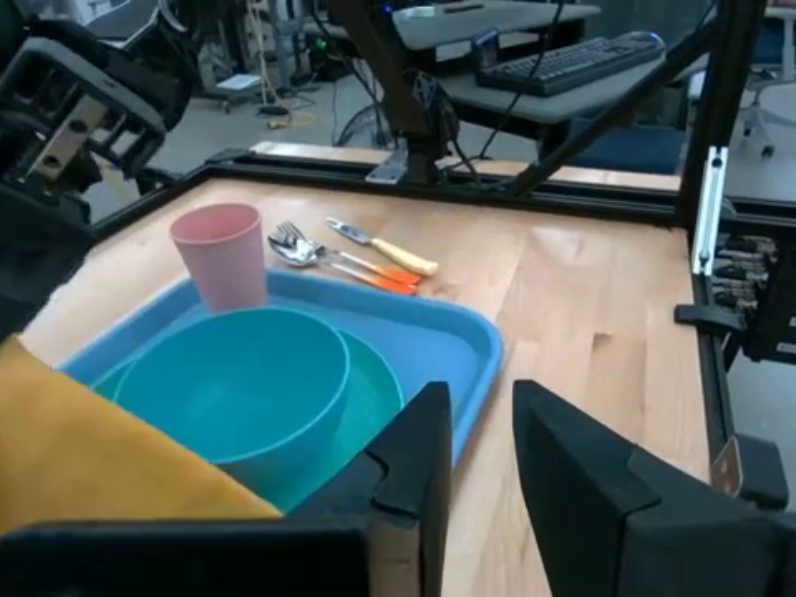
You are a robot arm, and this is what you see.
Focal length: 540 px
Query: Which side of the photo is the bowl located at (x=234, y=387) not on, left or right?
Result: Right.
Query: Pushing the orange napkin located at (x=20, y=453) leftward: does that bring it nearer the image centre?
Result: No.
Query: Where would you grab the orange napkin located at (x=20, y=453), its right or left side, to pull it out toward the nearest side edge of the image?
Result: Left.
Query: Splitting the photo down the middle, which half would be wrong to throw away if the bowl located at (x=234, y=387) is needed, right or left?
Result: Left.
